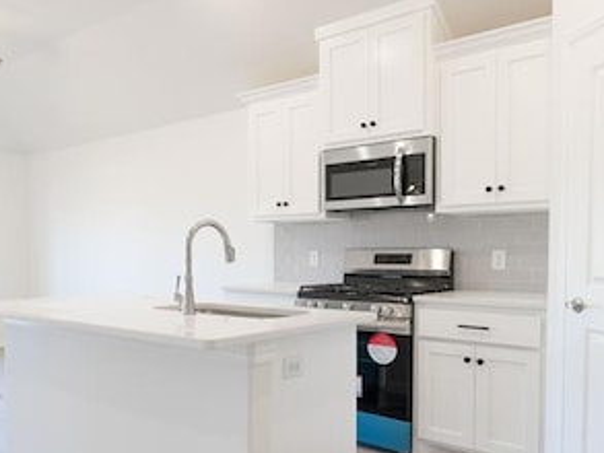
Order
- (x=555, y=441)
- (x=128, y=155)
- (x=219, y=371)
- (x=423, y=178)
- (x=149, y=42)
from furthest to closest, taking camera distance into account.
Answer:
(x=128, y=155) → (x=149, y=42) → (x=423, y=178) → (x=555, y=441) → (x=219, y=371)

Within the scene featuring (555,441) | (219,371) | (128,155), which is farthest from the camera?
(128,155)

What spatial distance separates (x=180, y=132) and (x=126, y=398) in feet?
12.5

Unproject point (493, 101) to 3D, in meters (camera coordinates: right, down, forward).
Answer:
(1.02, -0.68, 3.53)

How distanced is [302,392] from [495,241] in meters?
2.16

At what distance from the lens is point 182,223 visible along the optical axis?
222 inches

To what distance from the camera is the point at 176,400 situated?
2.09 m

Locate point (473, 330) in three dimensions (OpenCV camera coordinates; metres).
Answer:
(0.90, 0.58, 3.35)

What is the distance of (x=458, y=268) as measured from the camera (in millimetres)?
4024

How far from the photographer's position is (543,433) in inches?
123

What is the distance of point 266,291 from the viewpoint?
13.8 feet

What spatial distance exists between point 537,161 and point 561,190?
0.43 meters

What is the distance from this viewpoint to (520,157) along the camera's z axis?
3460 millimetres

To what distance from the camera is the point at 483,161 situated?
3551 mm

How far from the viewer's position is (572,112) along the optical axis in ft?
9.77

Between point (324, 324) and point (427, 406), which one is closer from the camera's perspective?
point (324, 324)

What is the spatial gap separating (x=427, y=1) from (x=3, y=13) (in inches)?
116

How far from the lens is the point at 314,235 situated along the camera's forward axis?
4733mm

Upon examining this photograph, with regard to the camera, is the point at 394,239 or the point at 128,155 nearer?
the point at 394,239

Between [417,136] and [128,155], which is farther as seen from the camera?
[128,155]

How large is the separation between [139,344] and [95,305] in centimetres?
55

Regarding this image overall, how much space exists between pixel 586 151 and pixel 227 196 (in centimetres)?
309

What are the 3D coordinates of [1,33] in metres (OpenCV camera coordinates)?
(-2.43, -1.56, 4.45)
